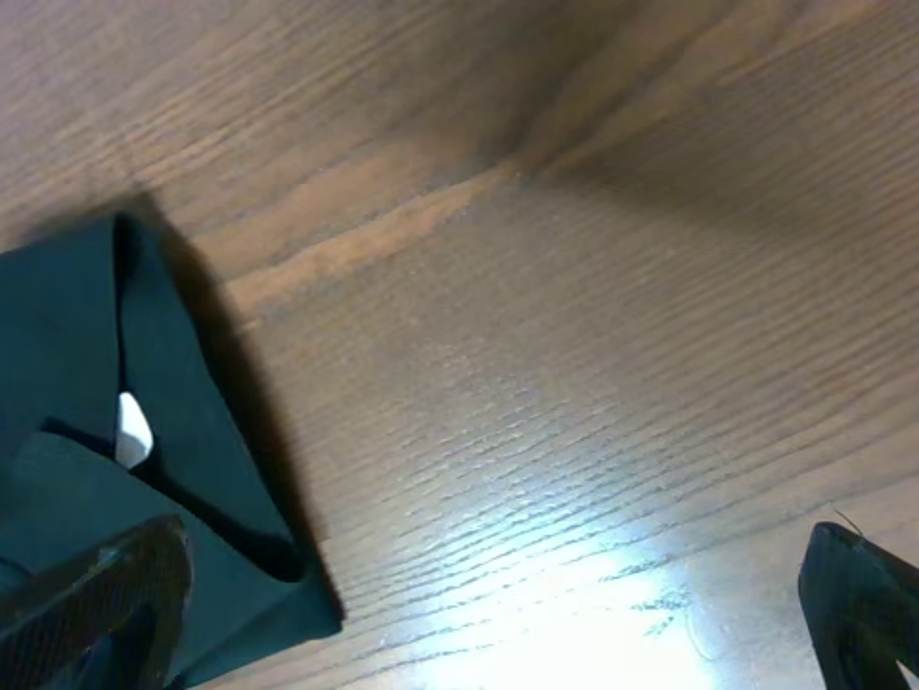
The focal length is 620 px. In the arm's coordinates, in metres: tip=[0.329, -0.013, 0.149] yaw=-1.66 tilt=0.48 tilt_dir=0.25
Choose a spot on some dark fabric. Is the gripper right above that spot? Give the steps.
Dark fabric: pixel (62, 332)
Where the gripper would land: (564, 436)
Offset right in the picture ≈ -0.198 m
Offset up in the picture ≈ 0.039 m
Picture right, in the arm's axes = (cos(yaw), sin(yaw)) = (cos(-1.66), sin(-1.66)) = (-0.089, -0.996)
Picture up, in the arm's axes = (-sin(yaw), cos(yaw)) = (0.996, -0.089)
Move = offset right × picture right + offset up × picture up = -0.198 × (-0.089, -0.996) + 0.039 × (0.996, -0.089) = (0.056, 0.194) m
New position = tip + move = (0.329, -0.013) + (0.056, 0.194) = (0.385, 0.181) m
Length of the move = √(0.056² + 0.194²) = 0.202 m
Lined up (within 0.02 m)? 0.202 ≥ 0.02, so no
